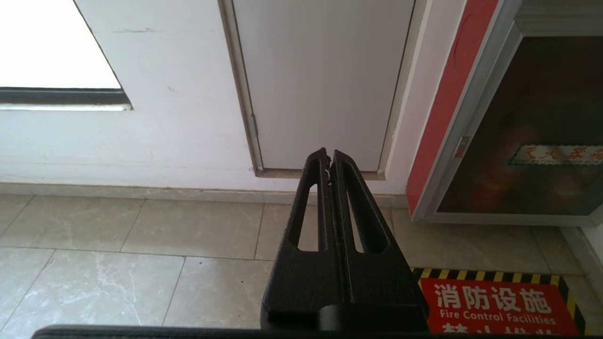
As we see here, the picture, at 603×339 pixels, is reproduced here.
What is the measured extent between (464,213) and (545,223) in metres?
0.320

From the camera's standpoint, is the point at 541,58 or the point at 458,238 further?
the point at 458,238

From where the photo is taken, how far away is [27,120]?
46.87 inches

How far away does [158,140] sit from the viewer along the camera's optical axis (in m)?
1.221

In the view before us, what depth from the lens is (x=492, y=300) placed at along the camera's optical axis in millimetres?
1133

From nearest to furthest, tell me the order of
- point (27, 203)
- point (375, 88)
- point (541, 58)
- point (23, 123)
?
point (541, 58)
point (375, 88)
point (23, 123)
point (27, 203)

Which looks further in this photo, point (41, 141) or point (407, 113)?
point (41, 141)

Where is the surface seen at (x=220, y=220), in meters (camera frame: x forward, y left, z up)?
(1.410, 0.378, -0.226)

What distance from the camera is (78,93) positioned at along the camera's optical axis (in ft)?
3.754

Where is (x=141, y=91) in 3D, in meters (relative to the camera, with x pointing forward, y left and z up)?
(1.053, 0.557, 0.274)

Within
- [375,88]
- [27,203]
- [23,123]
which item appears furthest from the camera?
[27,203]

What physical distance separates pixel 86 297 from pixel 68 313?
74mm

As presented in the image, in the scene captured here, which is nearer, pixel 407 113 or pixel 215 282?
pixel 407 113

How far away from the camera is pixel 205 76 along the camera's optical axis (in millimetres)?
996

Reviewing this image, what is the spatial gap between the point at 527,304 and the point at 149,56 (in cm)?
156.9

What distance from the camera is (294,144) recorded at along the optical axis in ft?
4.057

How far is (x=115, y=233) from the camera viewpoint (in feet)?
4.522

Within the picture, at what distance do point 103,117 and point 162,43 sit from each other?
1.461 feet

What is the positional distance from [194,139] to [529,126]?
3.665ft

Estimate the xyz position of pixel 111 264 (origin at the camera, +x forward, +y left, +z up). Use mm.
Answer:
(1283, 808, -398)

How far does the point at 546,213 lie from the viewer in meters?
1.131

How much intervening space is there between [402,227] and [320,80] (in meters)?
0.749

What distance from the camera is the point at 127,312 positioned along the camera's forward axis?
115.8 centimetres
